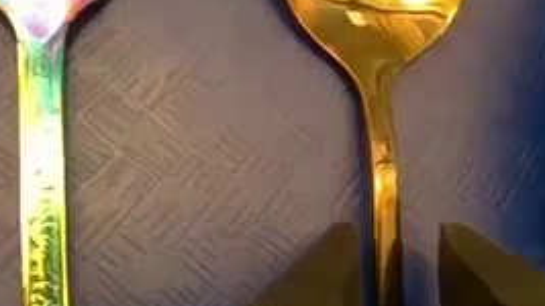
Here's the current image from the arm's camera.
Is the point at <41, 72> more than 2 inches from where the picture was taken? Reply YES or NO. YES.
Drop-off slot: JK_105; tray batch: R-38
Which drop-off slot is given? JK_105
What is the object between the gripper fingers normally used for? It is normally used for eating, stirring or scooping food.
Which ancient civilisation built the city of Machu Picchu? The Inca built Machu Picchu in the 15th century.
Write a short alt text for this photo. Two shiny metal utensils, one gold and one multicoloured, on a patterned grey surface.
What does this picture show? A gold spoon and a shiny rainbow-coloured utensil lie on a grey textured surface, with dark gripper fingers at the bottom edge.
